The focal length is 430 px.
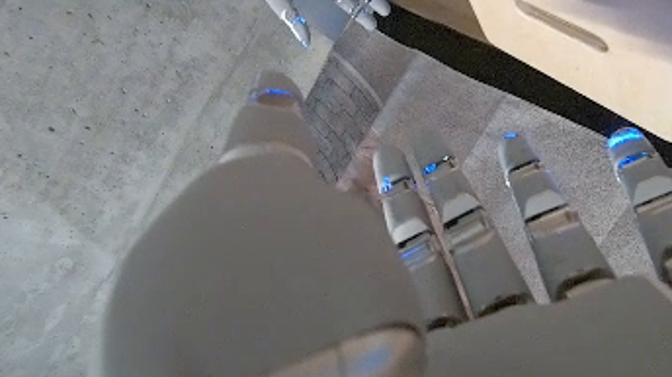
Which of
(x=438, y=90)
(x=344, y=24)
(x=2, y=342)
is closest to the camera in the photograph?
(x=344, y=24)

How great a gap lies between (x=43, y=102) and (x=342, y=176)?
1.742 ft

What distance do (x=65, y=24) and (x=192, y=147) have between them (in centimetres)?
30.1

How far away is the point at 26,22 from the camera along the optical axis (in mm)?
776

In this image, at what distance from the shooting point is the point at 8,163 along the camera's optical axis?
86.1 cm

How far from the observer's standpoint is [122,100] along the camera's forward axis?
2.951 ft

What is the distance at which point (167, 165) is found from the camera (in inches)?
39.48

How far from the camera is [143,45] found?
870 millimetres

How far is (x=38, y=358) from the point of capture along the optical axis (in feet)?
3.546

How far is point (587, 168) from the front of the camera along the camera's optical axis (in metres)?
0.504

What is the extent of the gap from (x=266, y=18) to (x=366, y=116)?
31.0 centimetres

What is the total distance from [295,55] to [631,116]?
2.760 feet

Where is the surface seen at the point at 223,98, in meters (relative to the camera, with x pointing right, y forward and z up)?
(-0.234, 0.990, 0.179)

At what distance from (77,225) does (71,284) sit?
14.2 cm

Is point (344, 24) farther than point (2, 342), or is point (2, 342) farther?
point (2, 342)

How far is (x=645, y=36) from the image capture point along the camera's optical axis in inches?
6.91

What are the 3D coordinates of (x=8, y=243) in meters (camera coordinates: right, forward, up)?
(-0.615, 0.927, -0.098)

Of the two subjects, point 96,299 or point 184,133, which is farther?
point 96,299

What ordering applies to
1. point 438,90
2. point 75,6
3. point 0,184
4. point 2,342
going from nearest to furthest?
point 438,90
point 75,6
point 0,184
point 2,342

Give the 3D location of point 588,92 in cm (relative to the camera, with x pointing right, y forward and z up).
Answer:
(17.2, 27.2, 6.0)

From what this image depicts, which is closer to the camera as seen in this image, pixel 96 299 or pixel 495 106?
pixel 495 106

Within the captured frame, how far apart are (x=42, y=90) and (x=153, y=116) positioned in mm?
176

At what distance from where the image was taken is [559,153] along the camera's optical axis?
21.08 inches
